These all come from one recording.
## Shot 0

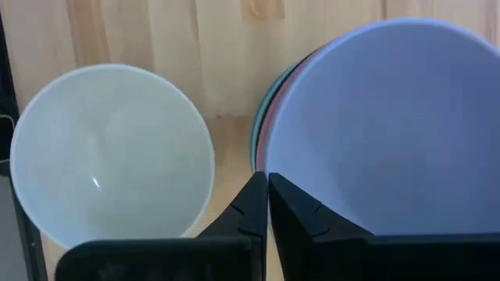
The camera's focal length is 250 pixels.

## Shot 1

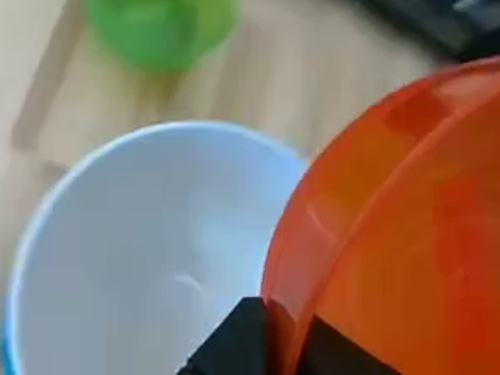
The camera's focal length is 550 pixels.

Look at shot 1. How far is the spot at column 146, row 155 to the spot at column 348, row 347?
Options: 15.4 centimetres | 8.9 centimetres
15.4 centimetres

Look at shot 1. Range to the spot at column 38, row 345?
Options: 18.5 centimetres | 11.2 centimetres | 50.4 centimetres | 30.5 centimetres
18.5 centimetres

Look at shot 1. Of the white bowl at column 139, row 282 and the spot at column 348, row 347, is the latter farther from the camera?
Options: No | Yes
No

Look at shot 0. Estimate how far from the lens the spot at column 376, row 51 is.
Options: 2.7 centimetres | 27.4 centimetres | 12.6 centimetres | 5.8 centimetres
12.6 centimetres

